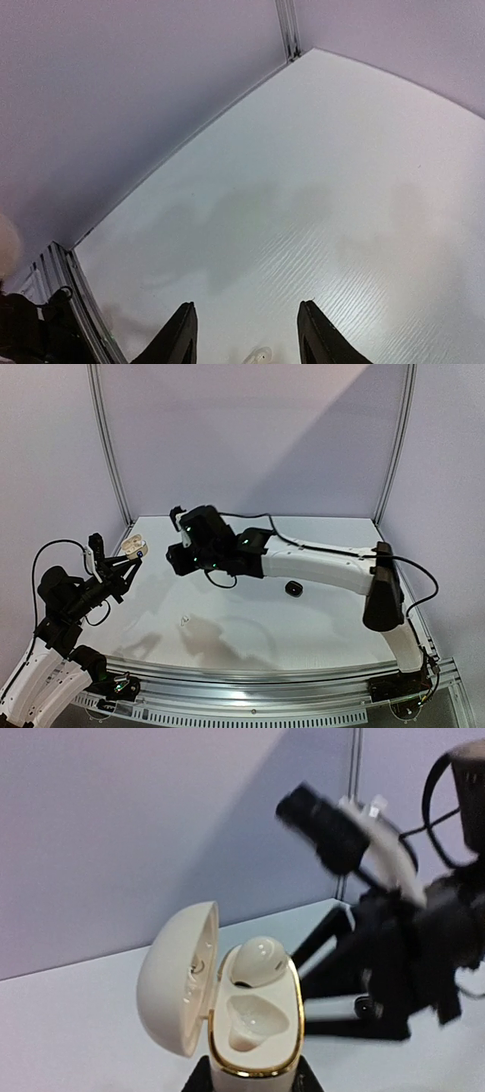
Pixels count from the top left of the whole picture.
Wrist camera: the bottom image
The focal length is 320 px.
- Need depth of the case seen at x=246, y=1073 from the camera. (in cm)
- 6.3 cm.
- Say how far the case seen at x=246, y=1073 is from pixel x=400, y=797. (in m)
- ~0.980 m
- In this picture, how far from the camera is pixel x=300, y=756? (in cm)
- 79.3 cm, roughly.
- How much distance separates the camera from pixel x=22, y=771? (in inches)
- Maybe 16.8 in.
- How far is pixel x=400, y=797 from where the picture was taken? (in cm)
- It's 84.1 cm away.
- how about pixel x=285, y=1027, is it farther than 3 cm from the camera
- yes
